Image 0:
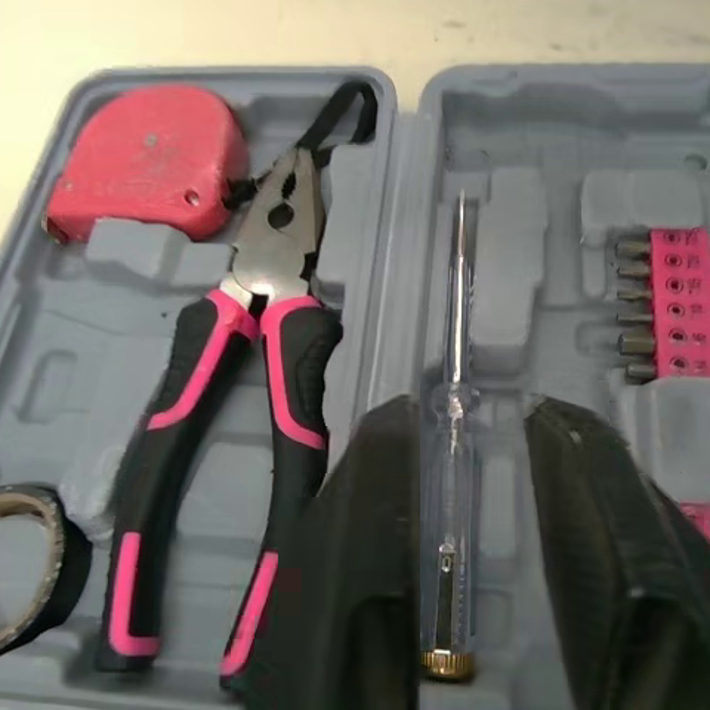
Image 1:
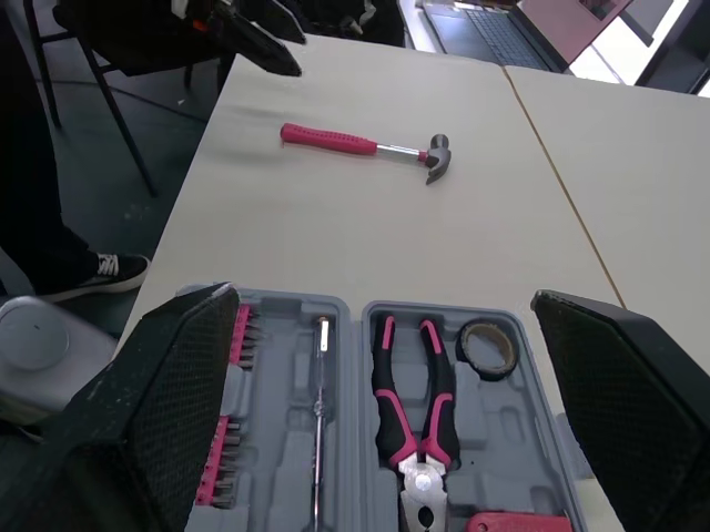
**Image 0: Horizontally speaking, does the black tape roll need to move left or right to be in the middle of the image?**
Right.

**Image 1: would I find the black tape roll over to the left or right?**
Right.

